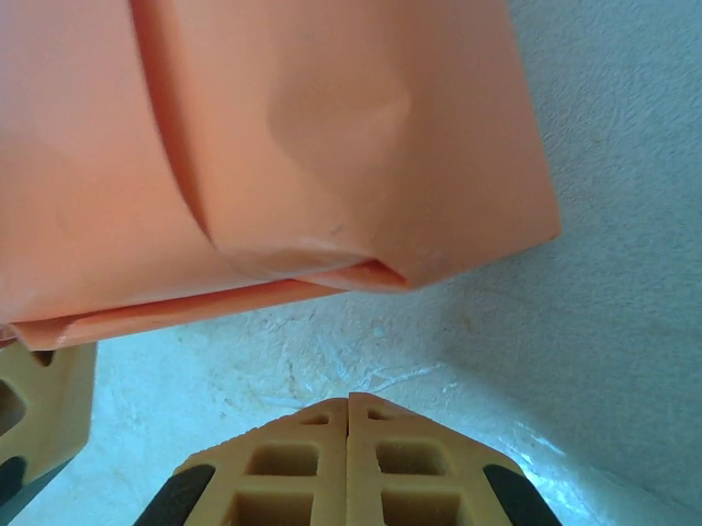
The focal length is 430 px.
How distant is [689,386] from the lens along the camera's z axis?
0.255 ft

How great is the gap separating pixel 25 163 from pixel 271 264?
0.04 m

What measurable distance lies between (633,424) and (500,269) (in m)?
0.04

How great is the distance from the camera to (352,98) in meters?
0.06

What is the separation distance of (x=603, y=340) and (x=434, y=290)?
37 mm

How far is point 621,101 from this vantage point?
3.16 inches

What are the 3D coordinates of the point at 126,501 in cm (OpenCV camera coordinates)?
(-11.8, 12.8, 22.8)

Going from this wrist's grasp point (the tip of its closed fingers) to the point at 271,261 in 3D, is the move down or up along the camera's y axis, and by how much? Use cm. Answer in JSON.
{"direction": "up", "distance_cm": 3.4}

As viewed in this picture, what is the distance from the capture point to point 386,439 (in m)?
0.07

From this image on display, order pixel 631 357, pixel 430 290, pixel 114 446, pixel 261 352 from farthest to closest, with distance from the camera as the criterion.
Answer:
pixel 114 446
pixel 261 352
pixel 430 290
pixel 631 357

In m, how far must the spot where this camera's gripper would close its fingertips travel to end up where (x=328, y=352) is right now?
0.04

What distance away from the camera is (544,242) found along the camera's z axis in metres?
0.09

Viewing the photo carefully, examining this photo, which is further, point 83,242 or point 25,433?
point 25,433

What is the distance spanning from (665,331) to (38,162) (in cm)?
11.1

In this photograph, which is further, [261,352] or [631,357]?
[261,352]

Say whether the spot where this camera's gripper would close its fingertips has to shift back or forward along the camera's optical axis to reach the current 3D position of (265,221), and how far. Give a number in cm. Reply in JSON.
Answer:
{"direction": "back", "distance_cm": 3.7}

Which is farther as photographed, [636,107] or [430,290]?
[430,290]

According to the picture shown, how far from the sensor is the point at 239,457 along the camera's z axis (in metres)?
0.07

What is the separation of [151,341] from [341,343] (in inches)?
4.45

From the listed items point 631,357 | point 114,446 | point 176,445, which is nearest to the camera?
point 631,357

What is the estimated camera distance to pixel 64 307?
0.249 feet

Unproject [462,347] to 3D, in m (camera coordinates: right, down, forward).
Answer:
(0.027, 0.021, 0.104)

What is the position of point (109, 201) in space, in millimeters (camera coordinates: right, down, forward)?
(-34, -8, 61)

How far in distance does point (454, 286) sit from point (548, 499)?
0.05 meters

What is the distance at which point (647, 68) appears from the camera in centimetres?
7.7

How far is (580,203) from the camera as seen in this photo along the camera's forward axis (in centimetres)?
8.6

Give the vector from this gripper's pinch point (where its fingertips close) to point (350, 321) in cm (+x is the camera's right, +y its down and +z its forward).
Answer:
(0.0, -1.6, 3.1)
